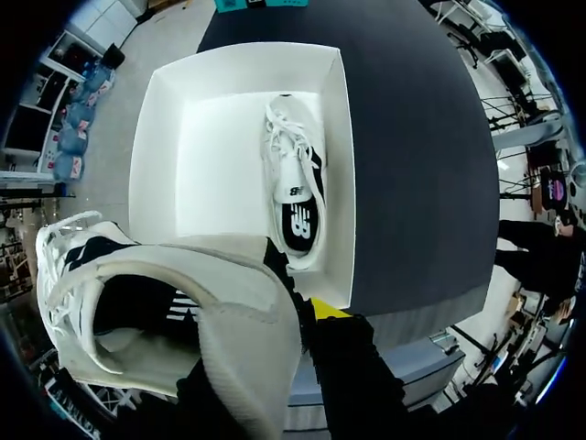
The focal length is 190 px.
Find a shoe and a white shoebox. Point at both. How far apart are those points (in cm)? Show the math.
Shoe: pixel (294, 165), depth ≈ 27.3 cm
White shoebox: pixel (196, 169), depth ≈ 33.5 cm
Gap in the image plane ≈ 19.1 cm
Depth gap = 33.5 − 27.3 = 6.2 cm
Straight-line distance = √(gap in the image plane² + depth gap²) = √(19.1² + 6.2²) = 20.1 cm
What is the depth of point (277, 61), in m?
0.235
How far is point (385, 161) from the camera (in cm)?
35.1
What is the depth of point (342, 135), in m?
0.239
